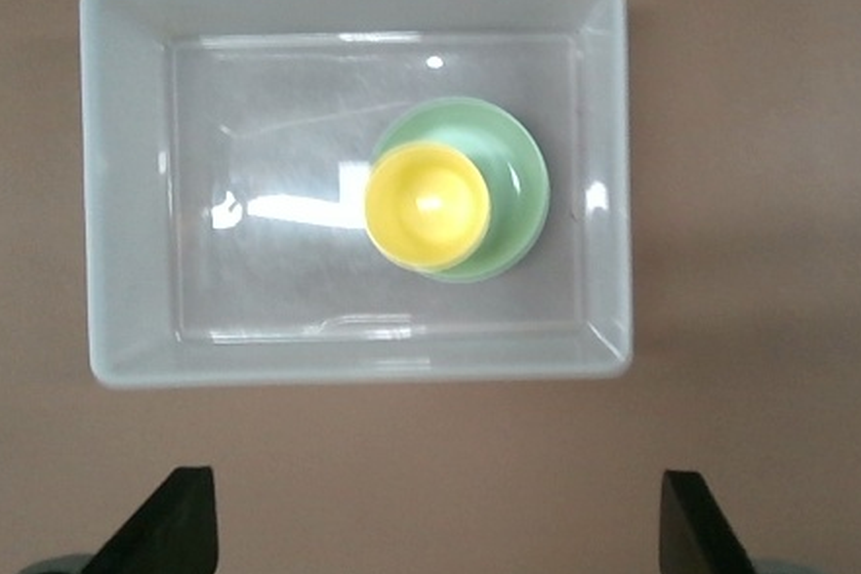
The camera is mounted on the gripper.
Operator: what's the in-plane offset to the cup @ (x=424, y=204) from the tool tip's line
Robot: left: 1.1 in; up: 2.0 in
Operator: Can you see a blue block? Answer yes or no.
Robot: no
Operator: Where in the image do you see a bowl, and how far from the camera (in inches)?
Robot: (x=514, y=166), 20.1 in
